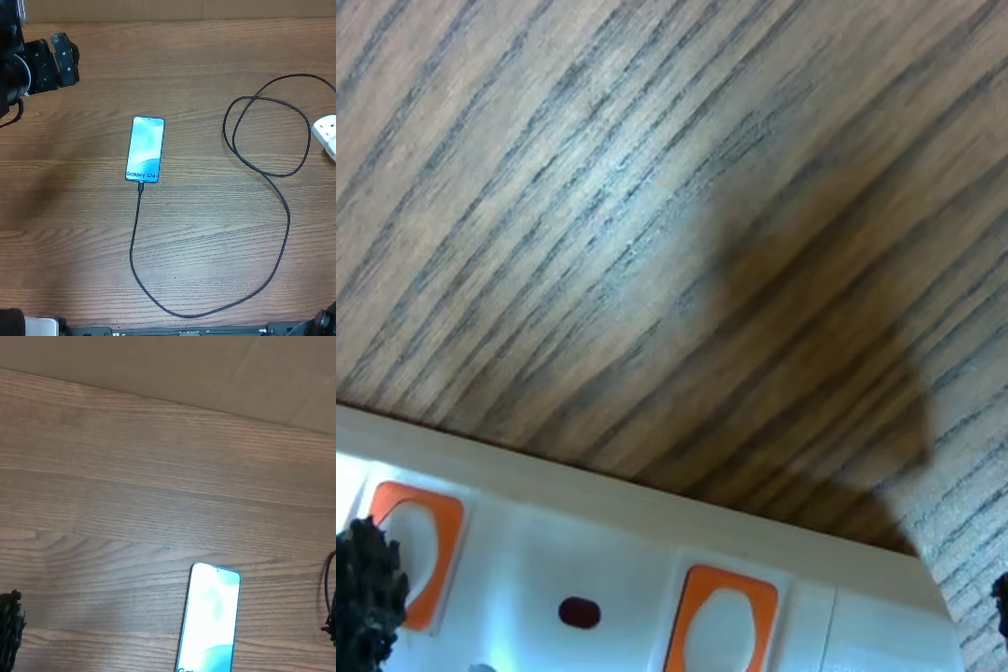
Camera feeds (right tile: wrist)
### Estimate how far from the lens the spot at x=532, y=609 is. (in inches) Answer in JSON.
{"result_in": 4.0}

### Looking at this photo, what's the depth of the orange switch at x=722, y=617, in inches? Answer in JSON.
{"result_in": 4.0}

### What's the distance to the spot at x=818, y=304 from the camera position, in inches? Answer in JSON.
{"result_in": 4.3}

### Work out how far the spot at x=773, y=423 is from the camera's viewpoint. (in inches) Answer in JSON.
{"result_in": 4.6}

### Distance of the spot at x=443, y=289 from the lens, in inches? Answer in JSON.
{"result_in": 4.7}

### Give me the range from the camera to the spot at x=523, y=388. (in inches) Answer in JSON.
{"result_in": 4.7}

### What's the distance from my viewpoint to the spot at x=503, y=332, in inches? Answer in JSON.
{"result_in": 4.7}

